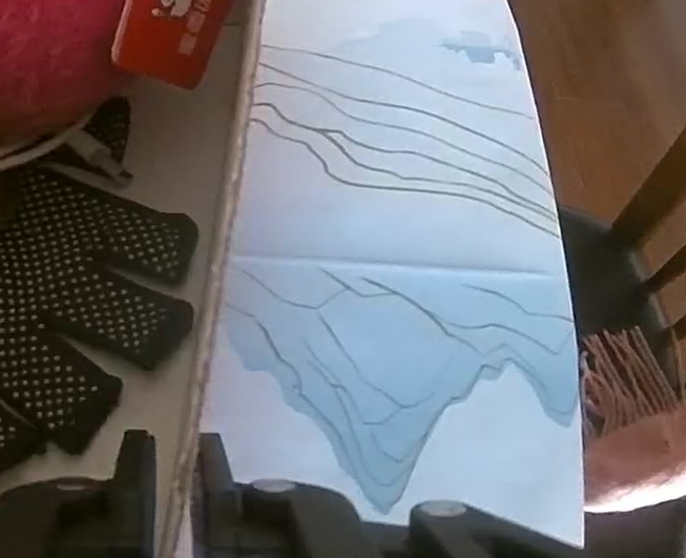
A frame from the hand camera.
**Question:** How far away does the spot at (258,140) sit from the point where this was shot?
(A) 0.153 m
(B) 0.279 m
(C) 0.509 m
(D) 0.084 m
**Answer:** B

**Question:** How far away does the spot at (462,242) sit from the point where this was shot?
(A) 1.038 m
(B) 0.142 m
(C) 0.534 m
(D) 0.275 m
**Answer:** D

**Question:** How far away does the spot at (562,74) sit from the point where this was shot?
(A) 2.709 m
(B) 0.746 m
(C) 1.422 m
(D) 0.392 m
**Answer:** C

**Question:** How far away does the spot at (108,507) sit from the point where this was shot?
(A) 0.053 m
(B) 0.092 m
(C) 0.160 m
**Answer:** B

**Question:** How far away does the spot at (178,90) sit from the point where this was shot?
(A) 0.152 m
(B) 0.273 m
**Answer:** B

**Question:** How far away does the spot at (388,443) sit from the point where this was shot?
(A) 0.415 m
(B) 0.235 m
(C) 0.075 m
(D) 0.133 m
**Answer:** B

